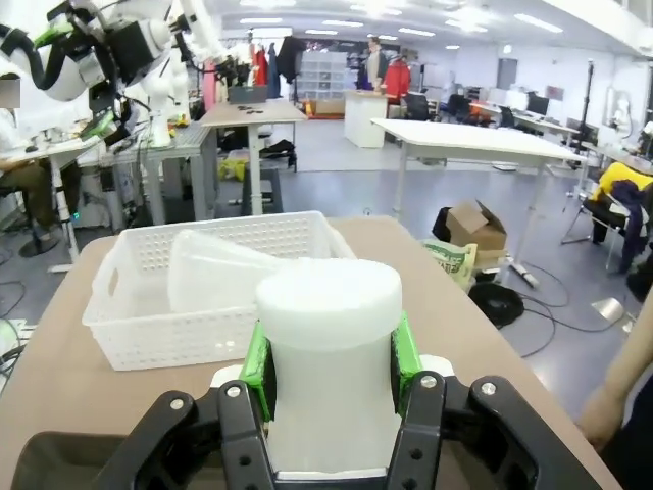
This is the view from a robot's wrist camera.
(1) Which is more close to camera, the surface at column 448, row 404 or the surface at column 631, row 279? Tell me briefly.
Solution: the surface at column 448, row 404
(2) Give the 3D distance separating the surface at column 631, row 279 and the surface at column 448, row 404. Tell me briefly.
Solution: Straight line: 2.93 m.
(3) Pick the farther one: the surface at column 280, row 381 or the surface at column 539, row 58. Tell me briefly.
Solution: The surface at column 539, row 58 is the more distant one.
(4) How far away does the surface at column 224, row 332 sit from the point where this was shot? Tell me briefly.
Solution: About 0.34 m from the camera.
